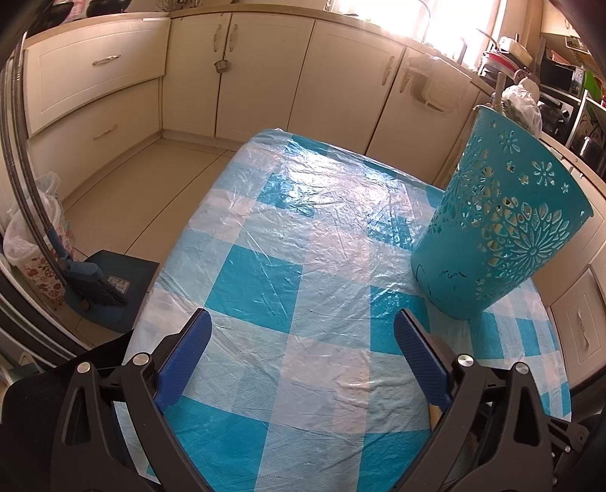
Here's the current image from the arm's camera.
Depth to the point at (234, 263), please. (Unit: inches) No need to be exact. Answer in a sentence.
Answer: Along the camera's viewing axis, the point at (234, 263) is 6 in out.
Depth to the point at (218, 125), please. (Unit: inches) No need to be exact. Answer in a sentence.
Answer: Along the camera's viewing axis, the point at (218, 125) is 39 in out.
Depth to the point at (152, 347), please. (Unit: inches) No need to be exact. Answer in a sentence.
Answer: Along the camera's viewing axis, the point at (152, 347) is 4 in out.
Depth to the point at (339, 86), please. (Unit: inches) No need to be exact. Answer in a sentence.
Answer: Along the camera's viewing axis, the point at (339, 86) is 30 in out.
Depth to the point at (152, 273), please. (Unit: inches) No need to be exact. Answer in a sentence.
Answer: Along the camera's viewing axis, the point at (152, 273) is 22 in out.
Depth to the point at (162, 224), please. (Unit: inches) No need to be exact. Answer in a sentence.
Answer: Along the camera's viewing axis, the point at (162, 224) is 27 in out.
